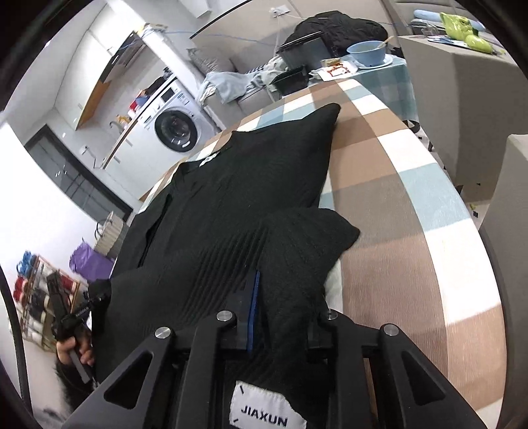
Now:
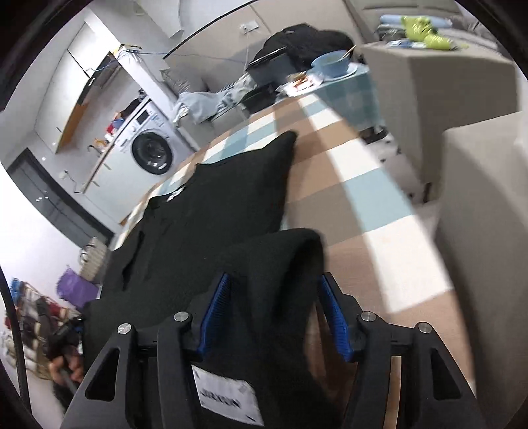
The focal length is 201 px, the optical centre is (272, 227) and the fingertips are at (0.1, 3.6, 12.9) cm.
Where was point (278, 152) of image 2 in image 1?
[320, 129]
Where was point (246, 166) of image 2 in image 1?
[285, 138]
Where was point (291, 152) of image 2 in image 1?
[331, 134]
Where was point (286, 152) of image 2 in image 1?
[328, 131]
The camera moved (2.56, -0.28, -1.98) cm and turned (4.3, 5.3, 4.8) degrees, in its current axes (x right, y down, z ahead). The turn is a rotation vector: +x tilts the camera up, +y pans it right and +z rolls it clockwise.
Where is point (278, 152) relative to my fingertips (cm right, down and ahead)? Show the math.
Same point in image 1: (320, 129)
Lens distortion: too large to triangulate
Estimated depth ~ 24.1 cm
Right of the camera ~ 0.7 cm
Down from the camera ~ -9.4 cm
From the fingertips = (right, down, depth) - fingertips = (0.7, -9.4, 24.1) - (0.1, 3.6, 12.9) = (0.6, -13.0, 11.2) cm
Is that point where the fingertips would close? no
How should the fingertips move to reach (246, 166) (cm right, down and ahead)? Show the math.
Same point in image 1: (285, 138)
Lens distortion: too large to triangulate
Estimated depth ~ 26.3 cm
Right of the camera ~ -3.6 cm
Down from the camera ~ -8.3 cm
From the fingertips = (right, down, depth) - fingertips = (-3.6, -8.3, 26.3) - (0.1, 3.6, 12.9) = (-3.7, -11.9, 13.4) cm
Is that point where the fingertips would close? no
